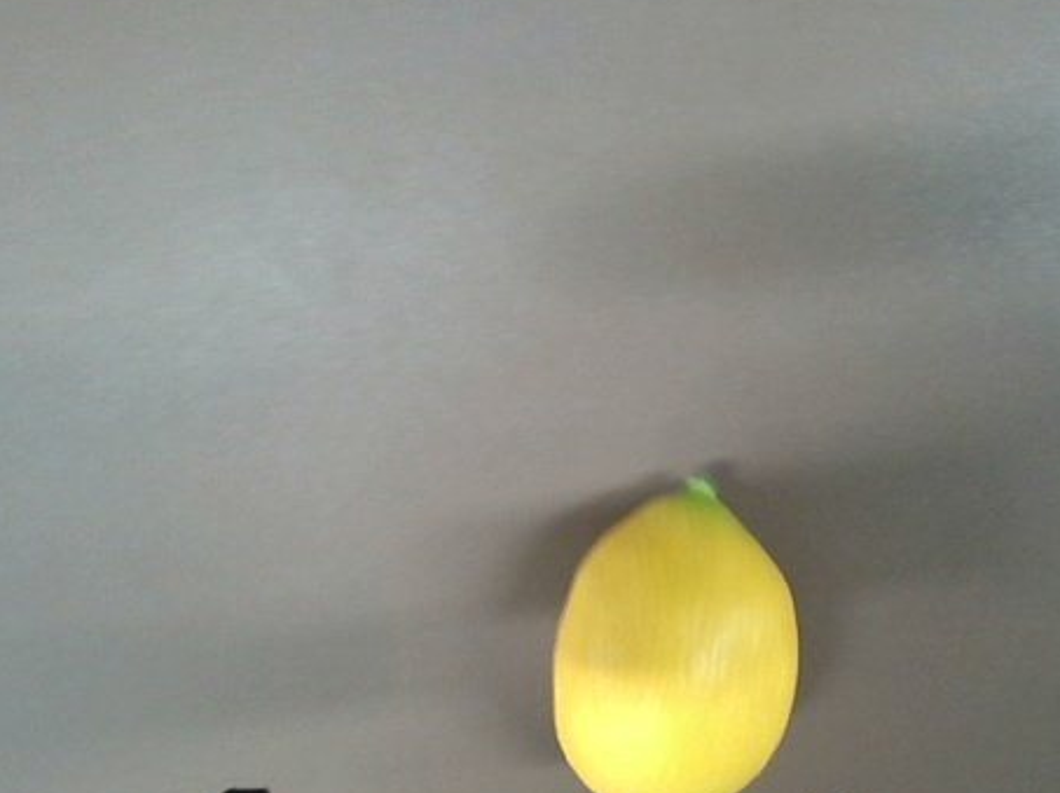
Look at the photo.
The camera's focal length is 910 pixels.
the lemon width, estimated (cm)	7.4
